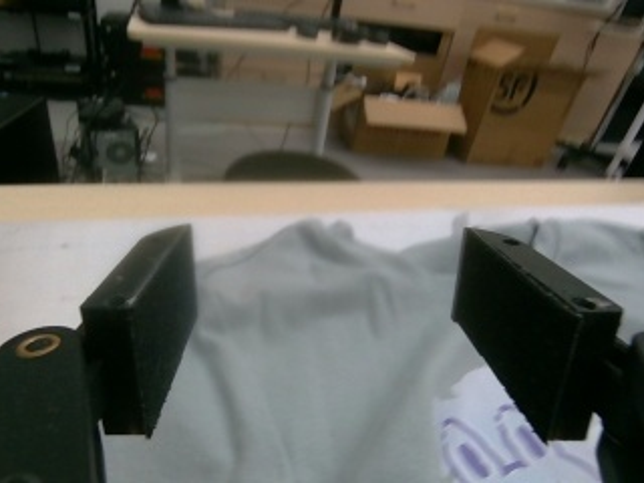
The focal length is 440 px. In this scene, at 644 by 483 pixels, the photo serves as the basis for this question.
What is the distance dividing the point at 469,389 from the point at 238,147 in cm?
188.1

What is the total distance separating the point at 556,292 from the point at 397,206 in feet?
1.01

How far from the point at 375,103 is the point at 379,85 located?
21.0 centimetres

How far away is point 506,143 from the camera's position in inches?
95.85

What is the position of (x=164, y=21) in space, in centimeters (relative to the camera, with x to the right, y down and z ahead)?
(-43.8, -61.0, 117.3)

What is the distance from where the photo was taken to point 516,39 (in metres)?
2.55

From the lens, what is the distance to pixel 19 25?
2355 mm

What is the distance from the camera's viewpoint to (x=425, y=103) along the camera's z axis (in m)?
2.27

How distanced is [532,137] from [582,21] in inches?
31.32

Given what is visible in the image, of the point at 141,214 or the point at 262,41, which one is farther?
the point at 262,41

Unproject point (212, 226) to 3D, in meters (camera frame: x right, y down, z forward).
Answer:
(-0.074, -0.010, 0.289)

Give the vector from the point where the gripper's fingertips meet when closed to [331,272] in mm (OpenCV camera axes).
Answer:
(5, 9, 130)

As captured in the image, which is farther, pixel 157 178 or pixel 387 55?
pixel 157 178

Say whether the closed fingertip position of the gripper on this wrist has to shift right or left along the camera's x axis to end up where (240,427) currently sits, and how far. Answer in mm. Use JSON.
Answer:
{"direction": "left", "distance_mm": 31}

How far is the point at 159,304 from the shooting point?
0.254ft

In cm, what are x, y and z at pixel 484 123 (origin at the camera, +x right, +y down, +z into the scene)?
(82.2, -60.4, 232.1)

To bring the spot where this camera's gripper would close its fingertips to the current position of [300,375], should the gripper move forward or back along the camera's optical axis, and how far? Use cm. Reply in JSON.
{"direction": "forward", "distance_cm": 8.3}

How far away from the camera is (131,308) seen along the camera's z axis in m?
0.07

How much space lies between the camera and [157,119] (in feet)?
7.39

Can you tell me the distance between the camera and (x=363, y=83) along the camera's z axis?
7.260ft

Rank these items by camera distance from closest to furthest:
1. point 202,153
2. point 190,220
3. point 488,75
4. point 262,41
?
point 190,220 → point 262,41 → point 202,153 → point 488,75

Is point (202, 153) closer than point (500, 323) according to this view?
No

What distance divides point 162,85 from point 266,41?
1.54m

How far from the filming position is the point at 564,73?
230.3 cm

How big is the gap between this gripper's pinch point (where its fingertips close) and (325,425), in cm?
9.1

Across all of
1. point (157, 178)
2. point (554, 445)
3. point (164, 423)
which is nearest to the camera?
point (164, 423)

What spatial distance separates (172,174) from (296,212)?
4.647ft
